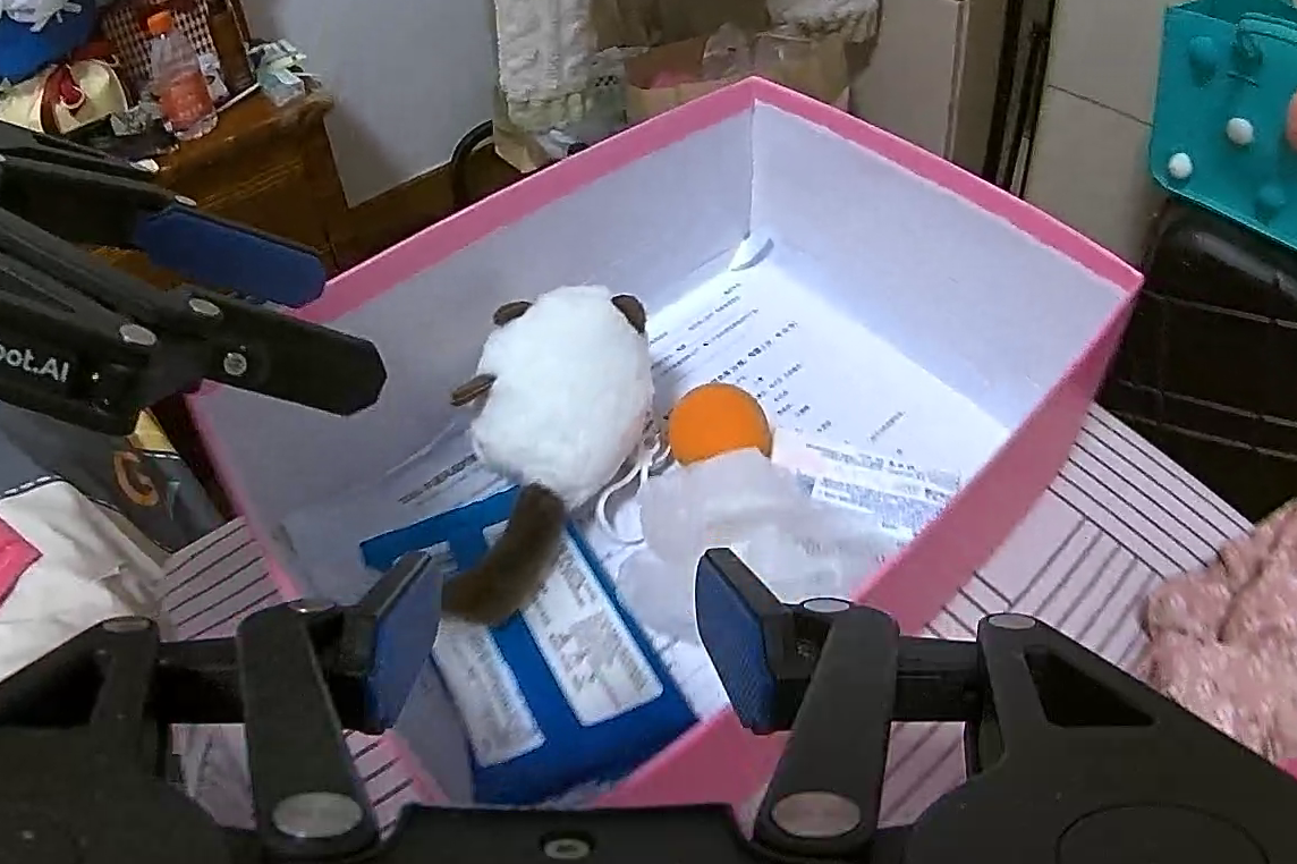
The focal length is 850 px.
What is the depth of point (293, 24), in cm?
131.3
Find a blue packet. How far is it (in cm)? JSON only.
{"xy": [567, 674], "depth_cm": 28.2}
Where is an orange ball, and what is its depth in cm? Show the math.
Location: (720, 424)
Edges: (668, 427), (766, 416)
Apparent size = sqrt((766 - 668)^2 + (427 - 416)^2) = 99 px
True size: about 4.0 cm
Depth = focal length * true size / apparent size = 850 * 4.0 / 99 = 34.3 cm
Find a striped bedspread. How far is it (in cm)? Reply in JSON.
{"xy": [1111, 560], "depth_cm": 29.8}
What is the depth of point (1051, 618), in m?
0.287
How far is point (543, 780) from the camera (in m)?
0.254
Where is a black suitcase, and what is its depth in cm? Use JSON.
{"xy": [1259, 367], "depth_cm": 64.2}
